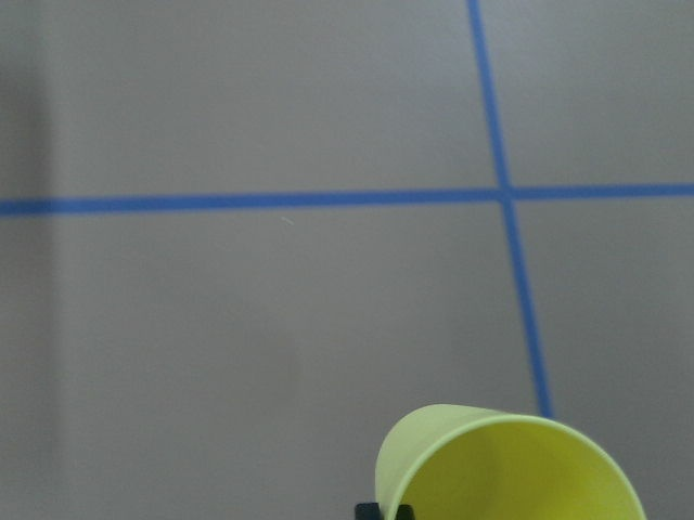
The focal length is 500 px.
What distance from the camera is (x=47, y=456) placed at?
0.896 feet

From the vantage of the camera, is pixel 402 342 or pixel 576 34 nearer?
pixel 402 342

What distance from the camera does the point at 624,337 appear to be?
364 millimetres

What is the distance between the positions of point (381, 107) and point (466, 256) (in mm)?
119

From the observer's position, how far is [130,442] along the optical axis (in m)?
0.283

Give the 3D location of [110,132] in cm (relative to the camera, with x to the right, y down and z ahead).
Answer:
(-14.6, -8.0, 31.0)

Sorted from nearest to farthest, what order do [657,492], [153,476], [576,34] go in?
[153,476]
[657,492]
[576,34]

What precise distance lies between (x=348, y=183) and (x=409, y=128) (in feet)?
0.203

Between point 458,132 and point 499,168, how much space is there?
4.0cm

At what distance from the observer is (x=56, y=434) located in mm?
276

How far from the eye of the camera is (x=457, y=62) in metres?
0.372

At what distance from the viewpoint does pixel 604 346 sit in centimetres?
35.9

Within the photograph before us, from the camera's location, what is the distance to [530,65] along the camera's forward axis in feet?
1.268

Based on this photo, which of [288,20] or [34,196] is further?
[288,20]

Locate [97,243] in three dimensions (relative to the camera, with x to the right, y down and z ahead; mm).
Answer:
(-148, -12, 297)

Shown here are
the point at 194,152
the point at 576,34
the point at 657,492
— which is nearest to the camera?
the point at 194,152

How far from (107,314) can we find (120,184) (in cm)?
7.9

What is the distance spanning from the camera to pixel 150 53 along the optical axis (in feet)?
1.063

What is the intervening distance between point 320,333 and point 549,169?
0.210 m

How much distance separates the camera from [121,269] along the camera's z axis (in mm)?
298

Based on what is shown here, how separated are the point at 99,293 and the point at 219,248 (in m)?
0.073

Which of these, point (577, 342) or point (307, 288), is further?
point (577, 342)

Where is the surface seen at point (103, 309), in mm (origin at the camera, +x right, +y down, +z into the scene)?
(-141, 27, 292)
